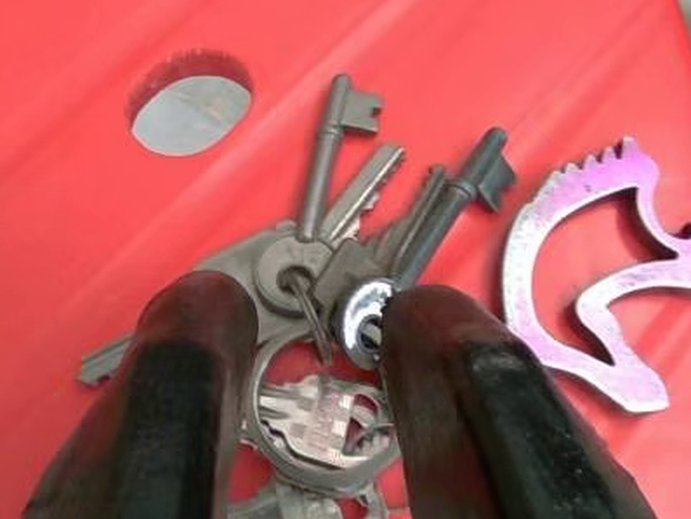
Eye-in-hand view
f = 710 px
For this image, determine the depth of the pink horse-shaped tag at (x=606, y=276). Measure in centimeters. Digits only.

14.4

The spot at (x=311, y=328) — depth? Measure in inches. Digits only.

5.1

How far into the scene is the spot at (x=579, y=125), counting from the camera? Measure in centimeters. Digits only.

16.1

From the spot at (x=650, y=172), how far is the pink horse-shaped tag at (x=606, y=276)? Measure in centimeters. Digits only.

2.7

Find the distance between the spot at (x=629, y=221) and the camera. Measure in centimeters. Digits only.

15.2

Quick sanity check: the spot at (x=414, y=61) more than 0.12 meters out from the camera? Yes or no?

yes

